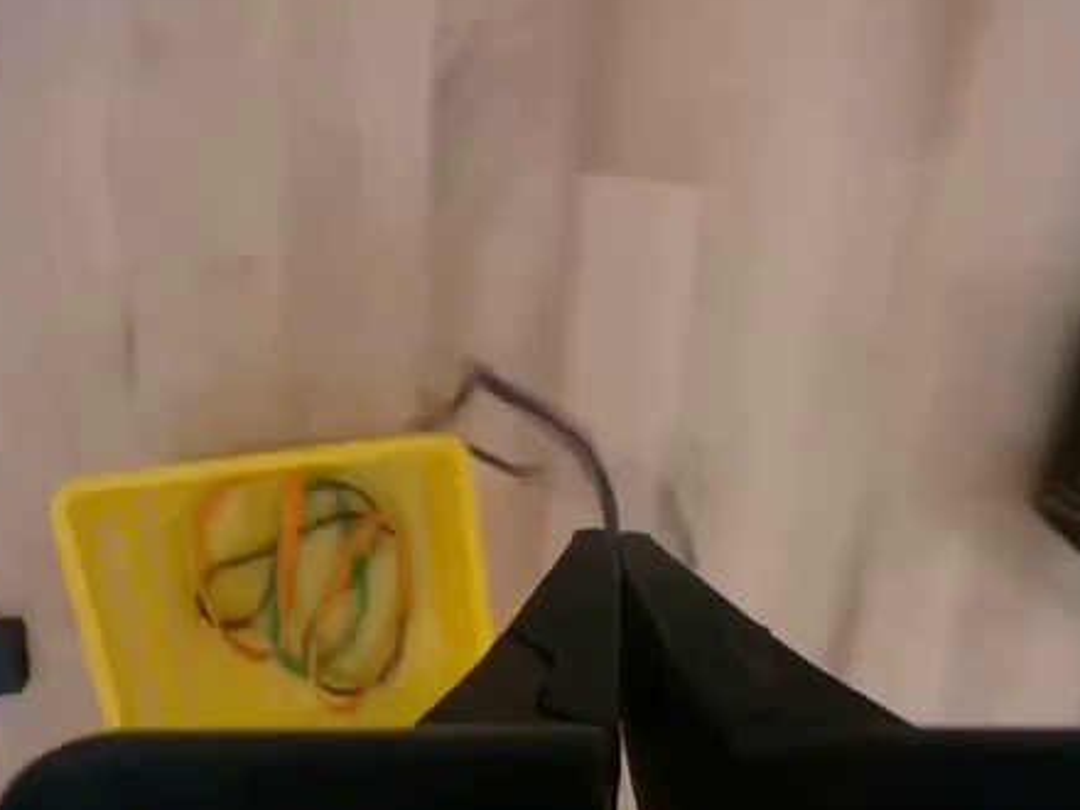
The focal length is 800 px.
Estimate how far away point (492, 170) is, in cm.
25.8
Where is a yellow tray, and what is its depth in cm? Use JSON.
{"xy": [173, 681], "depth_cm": 26.9}
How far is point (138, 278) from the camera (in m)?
0.249
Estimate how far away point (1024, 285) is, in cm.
29.8
